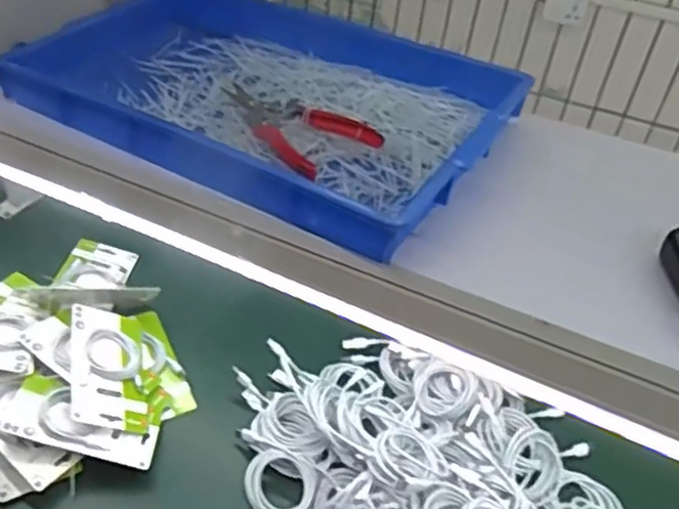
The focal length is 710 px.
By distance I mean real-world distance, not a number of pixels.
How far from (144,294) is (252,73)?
16.73 inches

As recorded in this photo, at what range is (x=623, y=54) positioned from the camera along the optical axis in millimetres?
1604

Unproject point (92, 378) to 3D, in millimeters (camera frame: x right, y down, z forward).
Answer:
(-303, 153, 845)

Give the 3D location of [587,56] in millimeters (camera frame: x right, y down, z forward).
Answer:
(531, -431, 1631)

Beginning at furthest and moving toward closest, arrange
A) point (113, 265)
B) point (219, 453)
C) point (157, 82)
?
point (113, 265) > point (219, 453) > point (157, 82)

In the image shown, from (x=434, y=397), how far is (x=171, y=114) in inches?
19.53

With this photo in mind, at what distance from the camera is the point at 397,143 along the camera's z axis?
0.625 metres

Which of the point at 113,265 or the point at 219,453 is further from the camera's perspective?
the point at 113,265

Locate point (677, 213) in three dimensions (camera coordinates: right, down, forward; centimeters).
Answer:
(24.2, -3.0, 55.6)

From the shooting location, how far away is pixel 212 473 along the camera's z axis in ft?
2.785

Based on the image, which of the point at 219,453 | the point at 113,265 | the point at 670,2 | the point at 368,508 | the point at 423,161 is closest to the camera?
the point at 423,161

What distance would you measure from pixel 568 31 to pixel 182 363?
1142 millimetres

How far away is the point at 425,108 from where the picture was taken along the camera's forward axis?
68.4 cm

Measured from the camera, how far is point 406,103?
0.687m

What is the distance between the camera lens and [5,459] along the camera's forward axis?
796 mm

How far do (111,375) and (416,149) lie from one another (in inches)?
19.21

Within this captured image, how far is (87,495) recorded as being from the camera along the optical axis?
81.5cm

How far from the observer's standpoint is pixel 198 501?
2.696 ft

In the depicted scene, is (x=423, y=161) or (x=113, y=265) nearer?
(x=423, y=161)

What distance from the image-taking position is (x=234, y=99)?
2.187 feet

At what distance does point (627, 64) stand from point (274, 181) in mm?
1311

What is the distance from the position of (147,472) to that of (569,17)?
1300 mm

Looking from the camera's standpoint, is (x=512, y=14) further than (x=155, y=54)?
Yes
